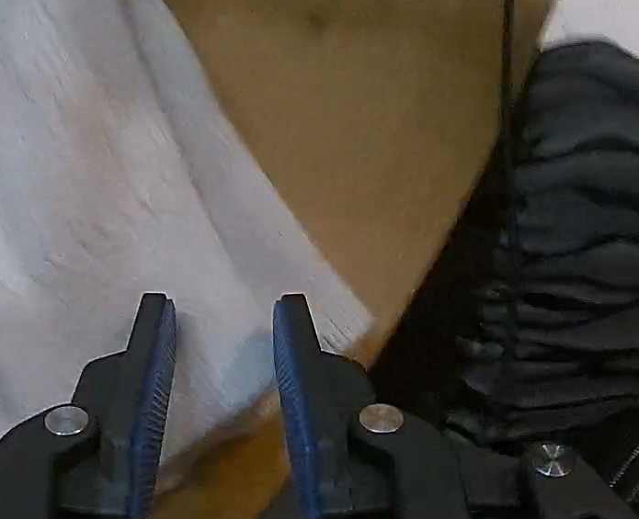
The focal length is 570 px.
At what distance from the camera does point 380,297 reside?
16.4cm

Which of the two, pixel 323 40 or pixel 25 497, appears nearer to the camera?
pixel 25 497

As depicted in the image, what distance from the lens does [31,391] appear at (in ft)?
0.390

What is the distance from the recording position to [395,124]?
17.8cm

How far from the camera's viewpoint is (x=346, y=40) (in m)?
0.178

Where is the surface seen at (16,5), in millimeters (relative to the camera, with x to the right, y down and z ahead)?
(-84, -70, 130)

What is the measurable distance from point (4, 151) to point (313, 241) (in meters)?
0.087

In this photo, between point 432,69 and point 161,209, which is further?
point 432,69

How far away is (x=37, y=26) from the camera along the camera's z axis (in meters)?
0.130

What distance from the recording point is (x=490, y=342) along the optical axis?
204 millimetres

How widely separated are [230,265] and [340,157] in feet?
0.167

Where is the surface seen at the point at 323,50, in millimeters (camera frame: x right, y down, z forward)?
(2, -67, 174)

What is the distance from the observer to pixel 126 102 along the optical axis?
13.7cm

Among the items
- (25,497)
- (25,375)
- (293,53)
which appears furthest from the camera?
(293,53)

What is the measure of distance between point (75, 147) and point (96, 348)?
50mm

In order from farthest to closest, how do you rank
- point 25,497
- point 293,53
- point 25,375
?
point 293,53 > point 25,375 > point 25,497

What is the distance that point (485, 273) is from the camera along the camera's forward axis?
0.206m

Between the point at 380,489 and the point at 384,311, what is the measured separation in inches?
3.49

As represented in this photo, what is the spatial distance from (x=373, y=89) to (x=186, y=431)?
0.118 meters

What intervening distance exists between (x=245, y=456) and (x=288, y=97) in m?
0.104

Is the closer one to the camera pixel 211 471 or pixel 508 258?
pixel 211 471

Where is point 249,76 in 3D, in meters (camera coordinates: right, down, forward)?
(-0.020, -0.055, 0.163)

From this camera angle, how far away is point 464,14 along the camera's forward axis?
0.201 metres
